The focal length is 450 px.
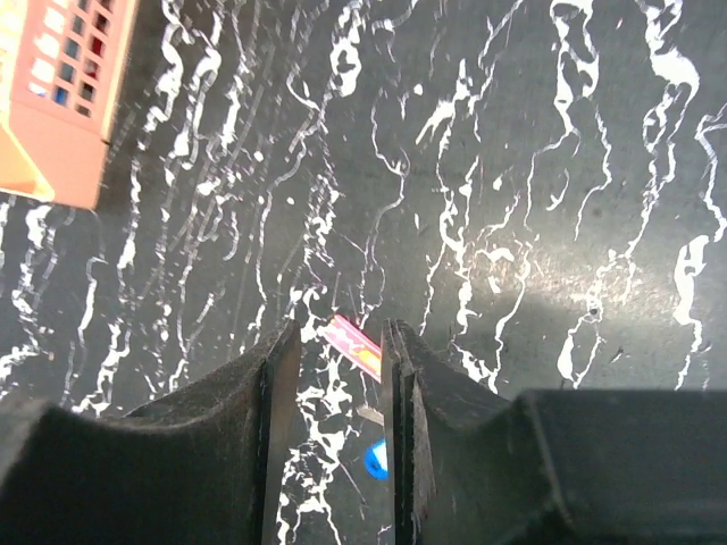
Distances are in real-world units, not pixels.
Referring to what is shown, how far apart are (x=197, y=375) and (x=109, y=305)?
0.376 ft

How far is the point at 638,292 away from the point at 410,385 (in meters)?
0.238

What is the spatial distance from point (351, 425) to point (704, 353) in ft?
0.744

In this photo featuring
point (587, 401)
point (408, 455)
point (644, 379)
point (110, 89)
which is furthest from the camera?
point (110, 89)

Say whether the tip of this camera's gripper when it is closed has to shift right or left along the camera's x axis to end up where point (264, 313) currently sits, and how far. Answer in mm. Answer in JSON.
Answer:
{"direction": "left", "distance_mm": 71}

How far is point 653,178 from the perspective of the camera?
0.884 ft

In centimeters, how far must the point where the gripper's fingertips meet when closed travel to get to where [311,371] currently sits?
19.8

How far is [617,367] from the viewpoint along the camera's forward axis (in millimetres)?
271

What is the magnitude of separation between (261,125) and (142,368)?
9.20 inches

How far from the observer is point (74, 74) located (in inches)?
14.83

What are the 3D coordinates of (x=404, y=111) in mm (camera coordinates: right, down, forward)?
(29, -120, 324)

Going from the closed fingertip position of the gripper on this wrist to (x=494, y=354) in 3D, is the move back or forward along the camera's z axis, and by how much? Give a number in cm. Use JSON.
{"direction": "forward", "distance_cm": 14.5}

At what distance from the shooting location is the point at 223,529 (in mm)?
71

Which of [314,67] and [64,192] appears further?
[64,192]

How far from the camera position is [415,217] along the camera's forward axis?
0.317 metres

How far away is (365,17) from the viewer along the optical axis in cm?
33.8

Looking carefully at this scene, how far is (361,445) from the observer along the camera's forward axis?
321 mm

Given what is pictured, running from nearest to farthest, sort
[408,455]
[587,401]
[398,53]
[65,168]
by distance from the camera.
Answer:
[587,401] < [408,455] < [398,53] < [65,168]

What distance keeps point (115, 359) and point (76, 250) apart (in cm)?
11.4

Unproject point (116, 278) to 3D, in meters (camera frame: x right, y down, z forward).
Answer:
(-0.226, 0.002, 0.405)

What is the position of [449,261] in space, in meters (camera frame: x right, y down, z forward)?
(0.058, -0.010, 0.308)

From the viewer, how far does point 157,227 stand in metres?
0.393

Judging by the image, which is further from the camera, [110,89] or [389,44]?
[110,89]

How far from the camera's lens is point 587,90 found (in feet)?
0.932

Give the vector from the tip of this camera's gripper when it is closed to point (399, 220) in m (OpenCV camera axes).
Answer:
(0.033, -0.057, 0.171)

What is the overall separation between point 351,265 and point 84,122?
0.278 meters

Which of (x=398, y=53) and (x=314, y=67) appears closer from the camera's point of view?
(x=398, y=53)
